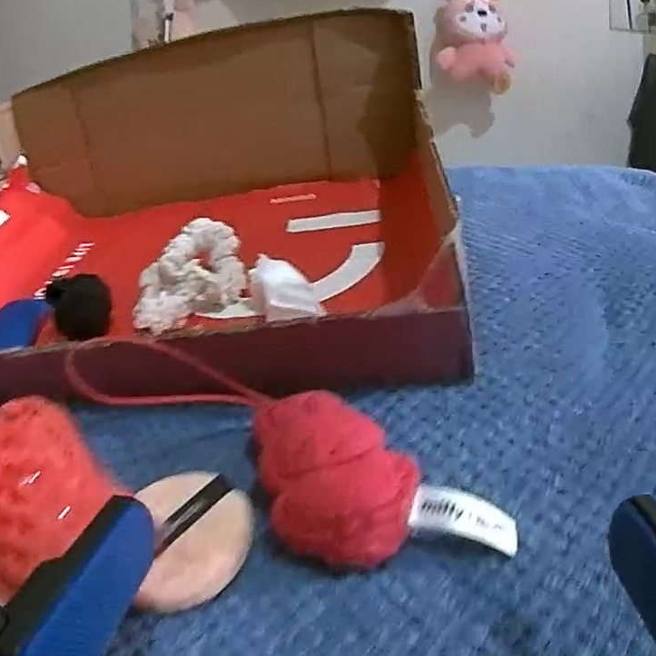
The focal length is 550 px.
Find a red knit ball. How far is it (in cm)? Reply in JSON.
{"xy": [345, 495], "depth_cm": 15.4}
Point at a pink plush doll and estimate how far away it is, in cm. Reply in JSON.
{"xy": [470, 23], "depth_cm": 105.1}
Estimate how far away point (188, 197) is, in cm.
44.0
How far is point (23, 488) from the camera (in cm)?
11.9
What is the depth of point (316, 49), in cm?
37.2
